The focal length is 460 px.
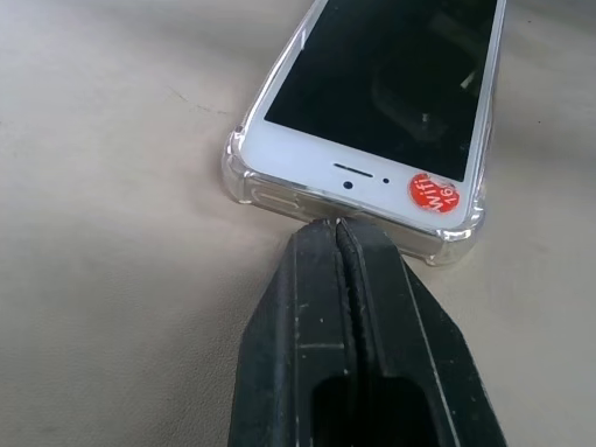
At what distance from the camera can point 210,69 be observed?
13.5cm

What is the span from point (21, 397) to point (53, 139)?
0.063 m

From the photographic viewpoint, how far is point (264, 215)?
4.36 inches

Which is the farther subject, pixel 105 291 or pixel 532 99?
pixel 532 99

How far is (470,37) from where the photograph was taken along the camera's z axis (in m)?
0.142

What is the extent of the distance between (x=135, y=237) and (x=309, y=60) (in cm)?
6.6

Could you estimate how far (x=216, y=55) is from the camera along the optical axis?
138 millimetres

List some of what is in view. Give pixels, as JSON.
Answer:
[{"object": "clear case", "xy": [251, 186]}]

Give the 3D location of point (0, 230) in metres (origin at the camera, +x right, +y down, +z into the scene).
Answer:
(-0.066, 0.002, 0.100)

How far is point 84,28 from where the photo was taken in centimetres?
14.0

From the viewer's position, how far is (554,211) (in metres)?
0.118

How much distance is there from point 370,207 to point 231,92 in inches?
2.16

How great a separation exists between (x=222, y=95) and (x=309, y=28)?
3.2 centimetres

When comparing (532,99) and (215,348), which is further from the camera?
(532,99)

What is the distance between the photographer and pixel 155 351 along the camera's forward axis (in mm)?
90

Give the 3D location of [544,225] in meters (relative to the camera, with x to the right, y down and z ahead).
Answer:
(0.061, 0.001, 0.115)

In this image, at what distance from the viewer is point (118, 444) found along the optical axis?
8.0cm
